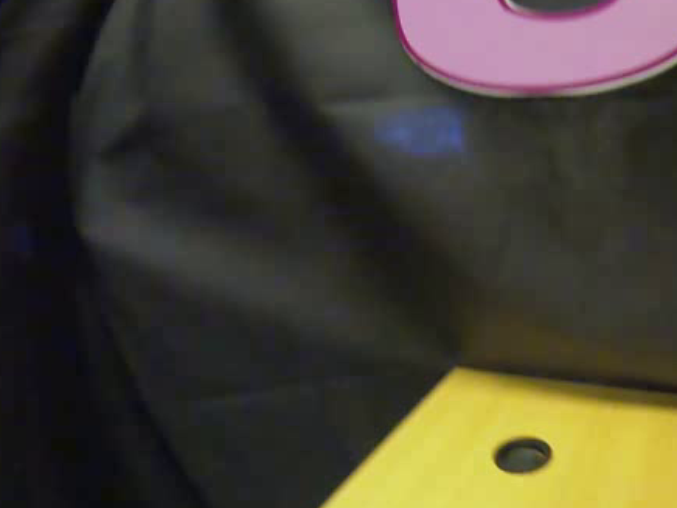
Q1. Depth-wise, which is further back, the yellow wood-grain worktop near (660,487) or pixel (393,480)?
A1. pixel (393,480)

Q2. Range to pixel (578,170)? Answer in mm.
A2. about 333 mm

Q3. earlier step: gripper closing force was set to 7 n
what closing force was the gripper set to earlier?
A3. the gripper closing force was set to 7 n.

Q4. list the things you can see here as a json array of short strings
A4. ["black fabric", "pink rounded object", "yellow wooden surface with a hole"]

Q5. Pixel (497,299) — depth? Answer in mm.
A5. about 425 mm

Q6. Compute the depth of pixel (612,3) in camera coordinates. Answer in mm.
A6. about 278 mm

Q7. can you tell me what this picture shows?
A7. a dark, creased fabric backdrop with part of a pink rounded piece at the top and the corner of a yellow wooden surface at the bottom right.

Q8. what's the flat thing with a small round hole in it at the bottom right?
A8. a yellow wooden surface

